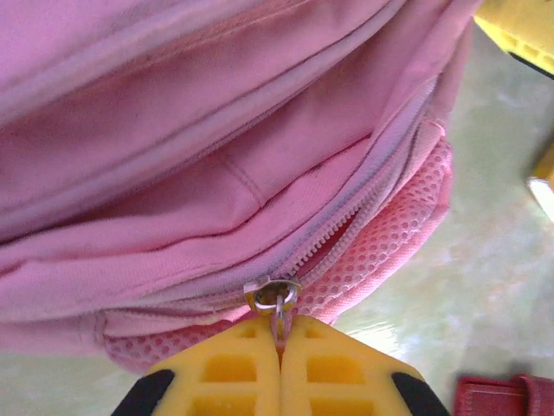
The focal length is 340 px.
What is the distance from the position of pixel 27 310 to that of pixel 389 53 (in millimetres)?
140

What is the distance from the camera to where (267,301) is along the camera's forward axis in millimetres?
86

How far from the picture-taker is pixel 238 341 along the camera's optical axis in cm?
7.5

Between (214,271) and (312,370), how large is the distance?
0.036 metres

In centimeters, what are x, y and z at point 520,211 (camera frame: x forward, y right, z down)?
(22.1, 16.0, 0.3)

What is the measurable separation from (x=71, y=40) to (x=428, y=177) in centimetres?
11.7

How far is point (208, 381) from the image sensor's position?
6.5 centimetres

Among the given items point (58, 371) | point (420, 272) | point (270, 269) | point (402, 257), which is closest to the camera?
point (270, 269)

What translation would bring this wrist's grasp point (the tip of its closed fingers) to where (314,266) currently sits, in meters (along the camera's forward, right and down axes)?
(0.004, 0.010, -0.013)

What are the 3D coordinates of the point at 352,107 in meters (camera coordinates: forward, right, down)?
(0.121, 0.027, -0.035)

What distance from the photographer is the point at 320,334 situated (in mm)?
79

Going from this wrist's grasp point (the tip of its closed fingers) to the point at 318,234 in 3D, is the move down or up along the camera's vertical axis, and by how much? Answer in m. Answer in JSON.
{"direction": "up", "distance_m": 0.022}

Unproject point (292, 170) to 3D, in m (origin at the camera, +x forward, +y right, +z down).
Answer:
(0.110, 0.005, -0.012)

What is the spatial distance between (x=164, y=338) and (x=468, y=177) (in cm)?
19.8

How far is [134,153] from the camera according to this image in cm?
10.5

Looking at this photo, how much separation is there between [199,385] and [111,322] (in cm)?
4.6

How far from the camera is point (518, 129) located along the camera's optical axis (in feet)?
0.726

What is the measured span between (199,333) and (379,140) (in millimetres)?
81

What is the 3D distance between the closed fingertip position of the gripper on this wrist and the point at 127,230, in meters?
0.051

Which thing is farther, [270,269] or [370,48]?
[370,48]

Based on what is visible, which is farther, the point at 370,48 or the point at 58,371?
the point at 58,371

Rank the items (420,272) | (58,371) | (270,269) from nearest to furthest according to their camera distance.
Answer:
(270,269) → (58,371) → (420,272)

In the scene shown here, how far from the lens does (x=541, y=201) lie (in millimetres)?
222

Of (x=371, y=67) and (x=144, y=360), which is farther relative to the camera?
(x=371, y=67)

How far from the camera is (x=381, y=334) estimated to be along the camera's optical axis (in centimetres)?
19.2

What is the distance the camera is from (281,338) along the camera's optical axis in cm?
7.7

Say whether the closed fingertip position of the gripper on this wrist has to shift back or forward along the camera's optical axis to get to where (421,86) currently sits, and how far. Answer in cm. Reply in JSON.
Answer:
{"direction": "forward", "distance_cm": 2.1}
